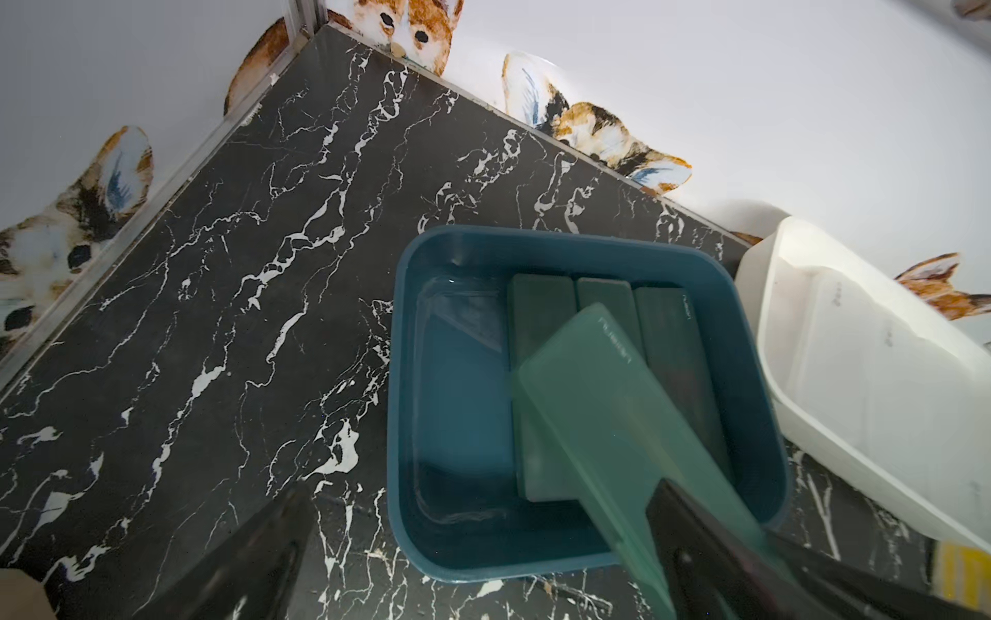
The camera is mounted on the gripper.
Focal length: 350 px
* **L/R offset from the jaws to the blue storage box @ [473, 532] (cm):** left by 1.0
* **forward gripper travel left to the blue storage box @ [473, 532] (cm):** 11.5
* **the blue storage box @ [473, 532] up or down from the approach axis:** down
